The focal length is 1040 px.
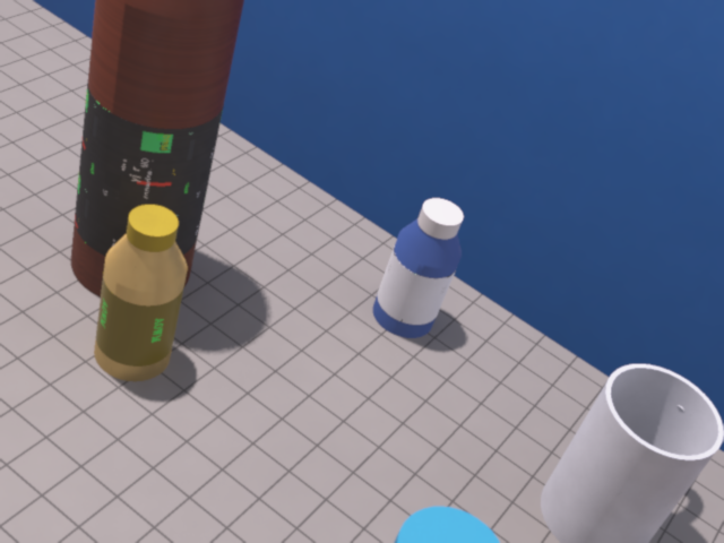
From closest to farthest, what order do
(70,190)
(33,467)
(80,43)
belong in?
(33,467) < (70,190) < (80,43)

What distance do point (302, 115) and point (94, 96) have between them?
2.048 feet

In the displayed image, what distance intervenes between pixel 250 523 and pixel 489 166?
24.05 inches

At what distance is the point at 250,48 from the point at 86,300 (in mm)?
606

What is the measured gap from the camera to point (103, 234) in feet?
2.319

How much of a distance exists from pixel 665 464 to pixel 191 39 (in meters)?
0.375

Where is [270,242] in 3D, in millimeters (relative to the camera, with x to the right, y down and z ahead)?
(-73, -23, 836)

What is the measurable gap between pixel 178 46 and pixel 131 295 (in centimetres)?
15.4

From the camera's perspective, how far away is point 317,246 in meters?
0.848

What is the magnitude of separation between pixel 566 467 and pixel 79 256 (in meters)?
0.365

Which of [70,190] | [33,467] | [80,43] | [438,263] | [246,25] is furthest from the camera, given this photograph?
[246,25]

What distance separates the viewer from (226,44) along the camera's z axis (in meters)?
0.634

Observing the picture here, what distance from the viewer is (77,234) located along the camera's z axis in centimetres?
73.0

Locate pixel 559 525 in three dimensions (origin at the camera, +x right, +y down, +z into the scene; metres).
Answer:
(0.129, 0.166, 0.679)

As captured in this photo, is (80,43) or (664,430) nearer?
(664,430)

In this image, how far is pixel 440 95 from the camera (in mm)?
1137

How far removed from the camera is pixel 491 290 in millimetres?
1213

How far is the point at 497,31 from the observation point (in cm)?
106.4

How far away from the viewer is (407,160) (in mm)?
1202

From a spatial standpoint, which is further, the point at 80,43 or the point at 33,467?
the point at 80,43

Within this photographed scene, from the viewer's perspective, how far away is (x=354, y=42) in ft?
3.848

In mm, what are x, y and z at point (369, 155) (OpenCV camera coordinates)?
(9, -138, 1231)
